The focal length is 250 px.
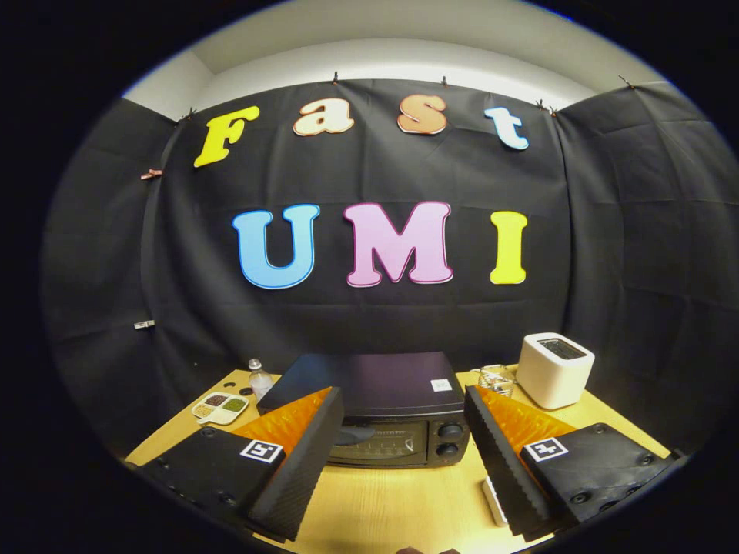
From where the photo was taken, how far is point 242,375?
751 mm

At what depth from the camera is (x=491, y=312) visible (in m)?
0.84

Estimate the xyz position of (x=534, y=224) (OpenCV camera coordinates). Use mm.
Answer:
(648, -253, 831)

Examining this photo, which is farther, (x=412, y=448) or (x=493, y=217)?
(x=493, y=217)

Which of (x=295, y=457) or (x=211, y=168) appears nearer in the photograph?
(x=295, y=457)

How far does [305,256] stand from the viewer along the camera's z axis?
2.717 feet

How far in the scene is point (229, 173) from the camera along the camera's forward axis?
2.585ft

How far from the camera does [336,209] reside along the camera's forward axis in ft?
2.69

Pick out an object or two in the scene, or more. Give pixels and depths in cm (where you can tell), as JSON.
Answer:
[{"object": "white pop-up toaster", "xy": [553, 370], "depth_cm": 39.6}, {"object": "small water bottle", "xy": [259, 378]}, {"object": "clear glass", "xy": [497, 379]}, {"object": "black toaster oven", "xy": [372, 384], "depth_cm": 38.7}, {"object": "wooden table", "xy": [396, 500]}]

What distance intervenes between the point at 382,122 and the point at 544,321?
113.2 centimetres

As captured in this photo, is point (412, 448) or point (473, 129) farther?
point (473, 129)

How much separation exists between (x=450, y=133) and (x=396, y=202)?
43.3 centimetres

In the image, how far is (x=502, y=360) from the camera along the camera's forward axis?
2.800 feet

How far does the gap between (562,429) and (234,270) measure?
0.95m

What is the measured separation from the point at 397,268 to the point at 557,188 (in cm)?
84.5

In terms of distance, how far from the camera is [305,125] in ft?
2.58

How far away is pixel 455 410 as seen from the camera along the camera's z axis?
28.6 centimetres

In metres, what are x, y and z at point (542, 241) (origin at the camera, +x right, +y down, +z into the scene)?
(0.688, -0.176, 0.836)
